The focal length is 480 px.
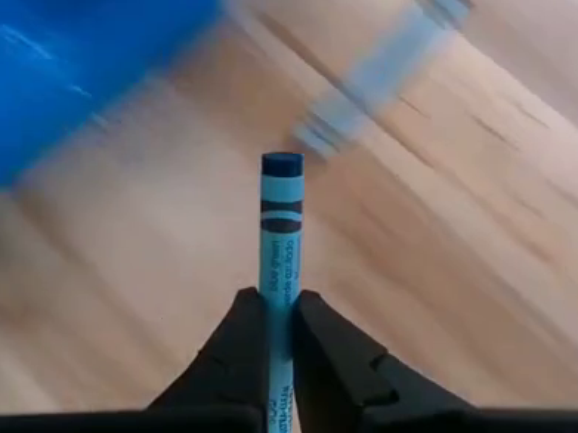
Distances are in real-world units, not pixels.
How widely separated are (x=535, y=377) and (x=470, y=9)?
0.464ft

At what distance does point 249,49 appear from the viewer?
0.651 feet

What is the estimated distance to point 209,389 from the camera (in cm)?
6.1

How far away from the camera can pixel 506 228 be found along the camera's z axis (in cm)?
18.7

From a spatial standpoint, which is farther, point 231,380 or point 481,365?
point 481,365

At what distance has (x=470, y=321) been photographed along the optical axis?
0.609 ft

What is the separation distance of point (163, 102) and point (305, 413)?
0.152 meters

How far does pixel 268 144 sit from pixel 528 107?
0.326 ft

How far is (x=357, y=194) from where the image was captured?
192mm

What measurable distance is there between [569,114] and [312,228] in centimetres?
10.4

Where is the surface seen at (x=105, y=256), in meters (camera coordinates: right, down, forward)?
(-0.078, 0.017, 0.196)

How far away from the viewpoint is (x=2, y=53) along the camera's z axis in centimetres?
20.4

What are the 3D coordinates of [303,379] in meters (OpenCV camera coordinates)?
(0.003, 0.029, 0.085)

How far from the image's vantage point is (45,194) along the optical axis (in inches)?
7.86

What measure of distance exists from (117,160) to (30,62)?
61 millimetres

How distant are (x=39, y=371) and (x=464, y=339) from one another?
0.573 ft

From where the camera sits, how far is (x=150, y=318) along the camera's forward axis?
194mm

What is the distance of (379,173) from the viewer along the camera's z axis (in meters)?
0.192

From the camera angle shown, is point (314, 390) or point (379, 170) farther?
point (379, 170)

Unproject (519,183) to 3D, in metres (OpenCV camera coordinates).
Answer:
(0.086, -0.012, 0.188)
